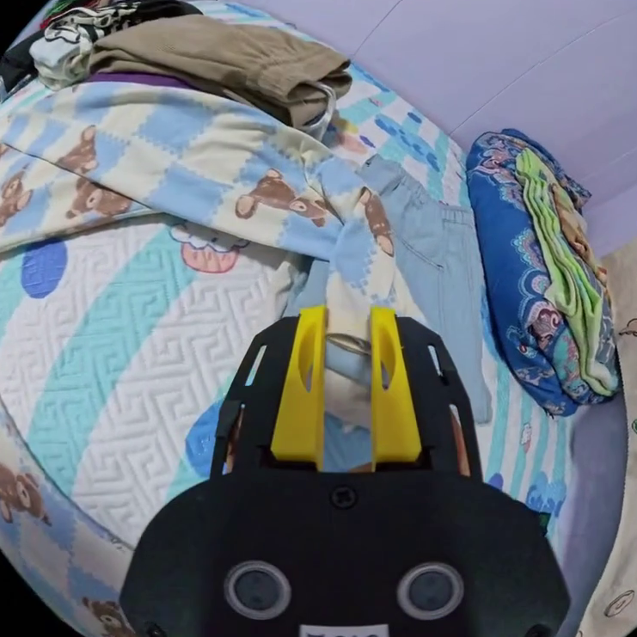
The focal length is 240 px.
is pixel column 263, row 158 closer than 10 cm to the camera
no
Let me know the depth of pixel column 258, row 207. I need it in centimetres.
19.9 cm
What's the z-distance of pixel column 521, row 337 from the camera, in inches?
12.6 in
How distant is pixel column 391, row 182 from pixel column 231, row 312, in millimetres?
269 mm
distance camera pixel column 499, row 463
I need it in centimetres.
30.6 cm
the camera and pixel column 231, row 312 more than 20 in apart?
no
